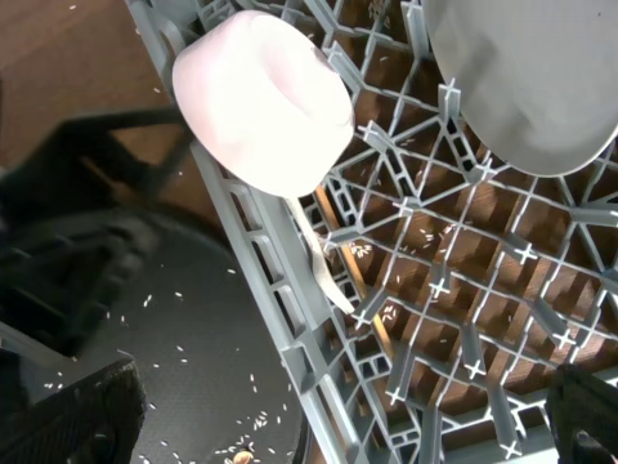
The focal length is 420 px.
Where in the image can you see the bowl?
(265, 105)

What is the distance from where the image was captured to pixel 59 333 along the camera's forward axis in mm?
194

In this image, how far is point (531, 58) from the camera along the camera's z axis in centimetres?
22.9

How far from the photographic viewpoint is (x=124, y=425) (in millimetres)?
91

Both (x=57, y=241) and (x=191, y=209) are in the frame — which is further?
(x=191, y=209)

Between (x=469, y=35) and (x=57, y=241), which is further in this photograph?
(x=469, y=35)

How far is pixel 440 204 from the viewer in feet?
1.07

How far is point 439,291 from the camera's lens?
33.6cm

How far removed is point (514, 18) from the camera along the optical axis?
0.23 meters

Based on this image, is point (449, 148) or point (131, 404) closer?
point (131, 404)

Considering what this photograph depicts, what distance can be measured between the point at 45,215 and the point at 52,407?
0.564 ft

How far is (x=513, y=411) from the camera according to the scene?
31.5cm

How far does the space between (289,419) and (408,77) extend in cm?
31.6

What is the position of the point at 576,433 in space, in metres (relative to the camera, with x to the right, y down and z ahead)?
(0.054, 0.041, 0.080)

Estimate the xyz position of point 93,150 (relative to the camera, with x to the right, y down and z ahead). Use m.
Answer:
(-0.122, -0.047, 0.246)

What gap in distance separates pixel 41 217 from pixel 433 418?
0.30m

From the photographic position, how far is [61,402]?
74 mm

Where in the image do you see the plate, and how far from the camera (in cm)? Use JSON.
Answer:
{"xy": [550, 77], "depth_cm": 21.6}

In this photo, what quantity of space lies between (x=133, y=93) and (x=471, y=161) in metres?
0.33
